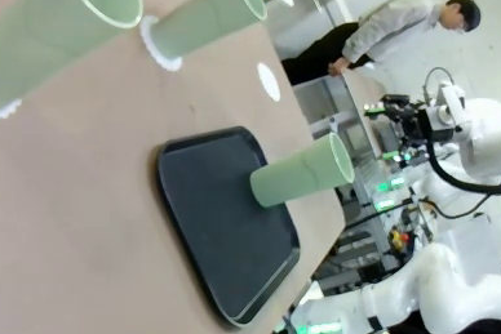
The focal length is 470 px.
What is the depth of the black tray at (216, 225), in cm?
68.9
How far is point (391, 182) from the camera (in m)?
2.86
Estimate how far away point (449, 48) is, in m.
4.92
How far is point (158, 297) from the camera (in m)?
0.49
